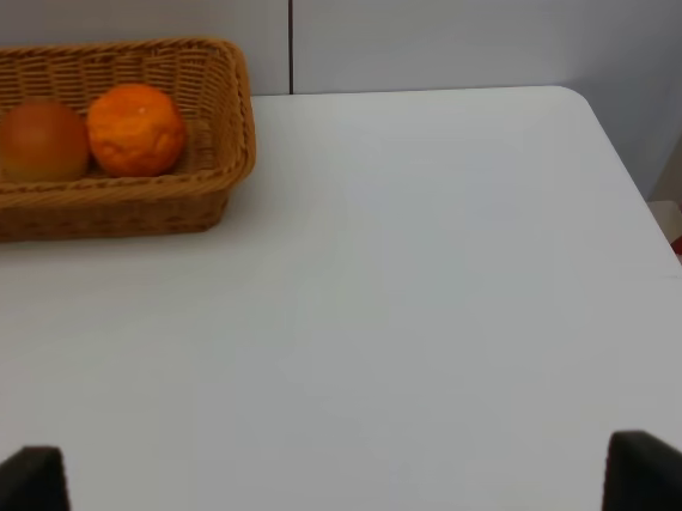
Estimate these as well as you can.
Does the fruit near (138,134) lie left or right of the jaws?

Left.

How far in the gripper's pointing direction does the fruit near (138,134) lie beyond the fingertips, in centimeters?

42.0 cm.

